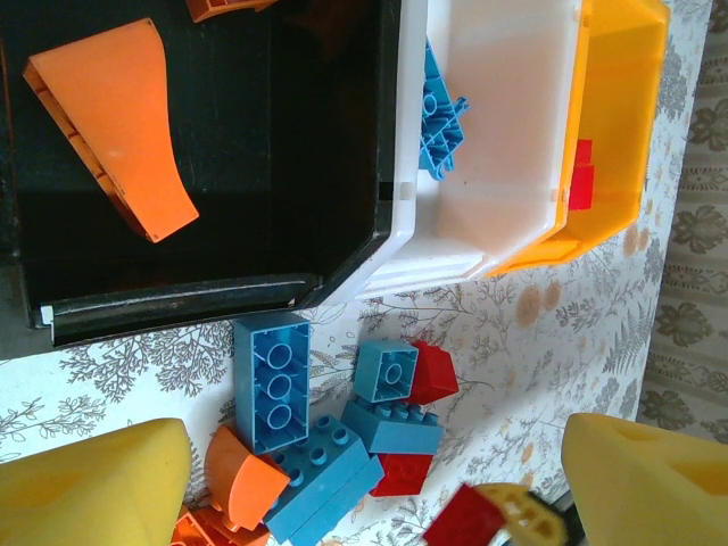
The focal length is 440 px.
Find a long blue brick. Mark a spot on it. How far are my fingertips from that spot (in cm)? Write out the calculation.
Where the fingertips would meet: at (376, 435), depth: about 9.4 cm
Long blue brick: at (398, 427), depth: about 26.3 cm
Ahead = object depth - fingertip depth = 26.3 - 9.4 = 16.9 cm
Right of the fingertips: about 1.6 cm
Down from the fingertips: about 5.7 cm
Total distance = sqrt(ahead^2 + right^2 + down^2) = sqrt(16.9^2 + 1.6^2 + 5.7^2) = 17.9 cm
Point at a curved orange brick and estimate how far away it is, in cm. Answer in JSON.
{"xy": [99, 84], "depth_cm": 13.6}
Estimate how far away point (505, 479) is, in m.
0.428
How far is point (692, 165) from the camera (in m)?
0.614
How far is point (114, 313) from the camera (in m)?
0.145
